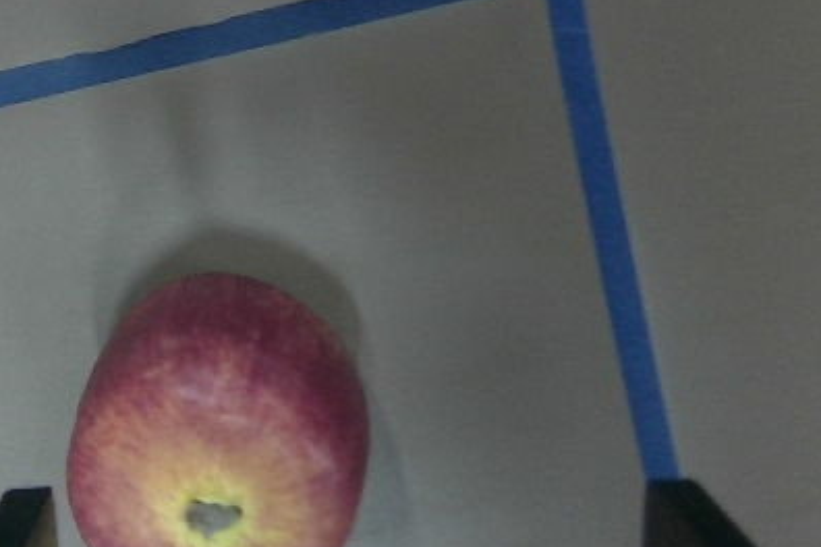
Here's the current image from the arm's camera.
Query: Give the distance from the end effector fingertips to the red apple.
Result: I'd put it at 5.8 cm.
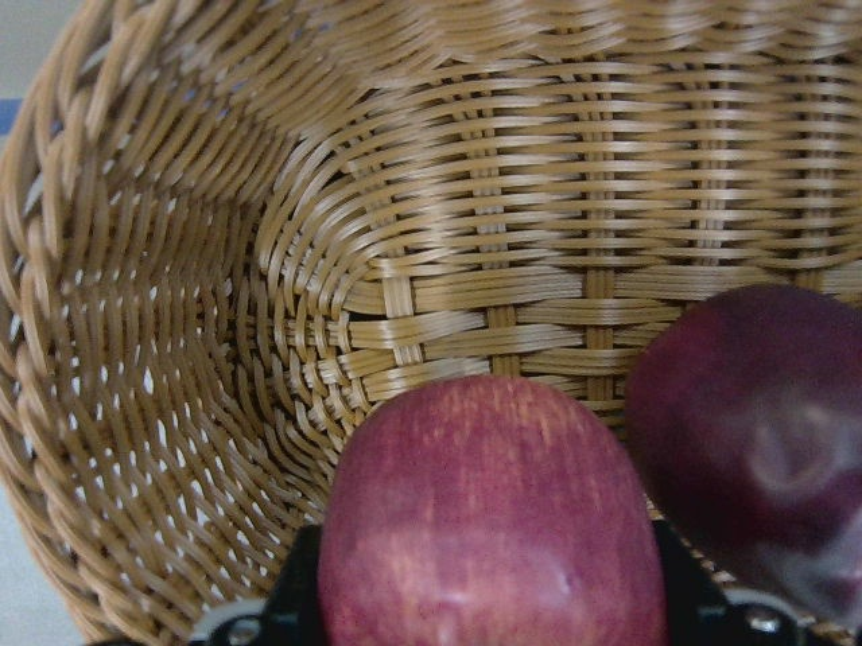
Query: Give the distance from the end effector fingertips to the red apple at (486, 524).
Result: I'd put it at 4.1 cm.
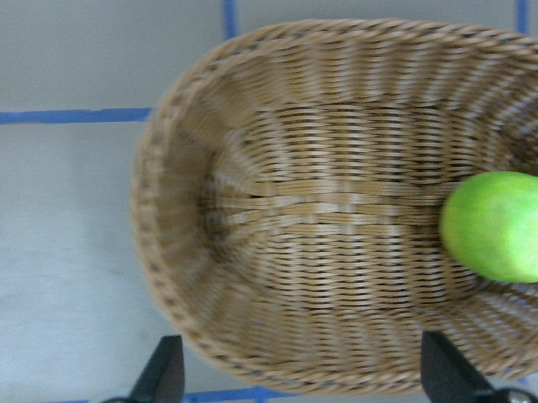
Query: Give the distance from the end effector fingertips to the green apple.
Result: I'd put it at 17.2 cm.
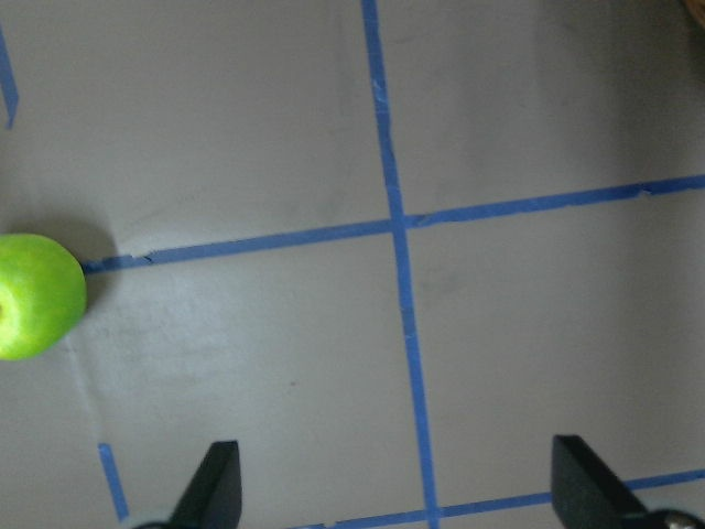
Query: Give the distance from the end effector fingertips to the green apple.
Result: I'd put it at 26.4 cm.
